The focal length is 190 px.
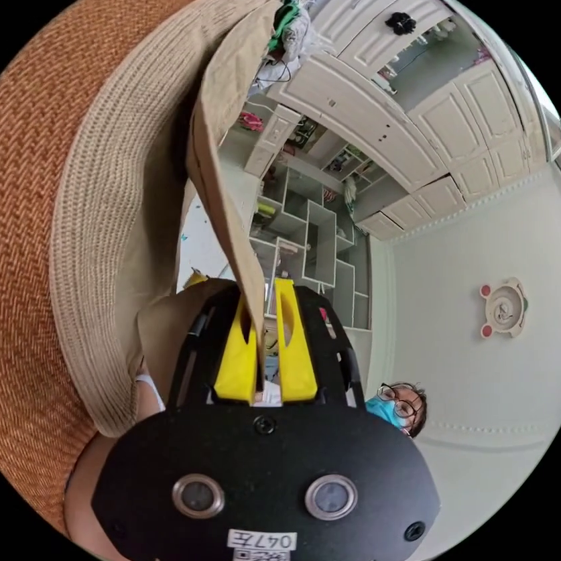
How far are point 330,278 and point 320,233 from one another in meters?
1.006

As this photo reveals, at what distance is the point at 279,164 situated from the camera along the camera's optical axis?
289.1 cm

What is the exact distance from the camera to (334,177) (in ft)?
10.391

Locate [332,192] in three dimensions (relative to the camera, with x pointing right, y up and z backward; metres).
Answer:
(1.036, 1.732, -3.431)

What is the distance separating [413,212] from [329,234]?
1623 millimetres

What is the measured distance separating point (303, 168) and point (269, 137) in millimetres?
1325

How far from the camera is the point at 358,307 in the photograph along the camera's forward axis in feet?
10.719

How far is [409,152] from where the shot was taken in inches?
67.09

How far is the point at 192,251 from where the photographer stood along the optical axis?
2.029m

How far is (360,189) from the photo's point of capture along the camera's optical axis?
10.989 ft

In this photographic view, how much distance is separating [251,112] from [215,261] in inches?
68.59

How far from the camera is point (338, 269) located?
3.433 meters

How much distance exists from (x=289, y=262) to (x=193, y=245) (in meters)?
1.459

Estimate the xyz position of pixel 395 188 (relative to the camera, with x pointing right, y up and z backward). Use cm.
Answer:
(194.4, 151.9, -263.5)

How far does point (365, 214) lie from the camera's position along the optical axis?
3238mm

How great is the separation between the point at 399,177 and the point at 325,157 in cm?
135.0

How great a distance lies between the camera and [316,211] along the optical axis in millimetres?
3304

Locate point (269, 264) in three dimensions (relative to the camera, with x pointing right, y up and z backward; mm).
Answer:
(-156, 220, -2594)
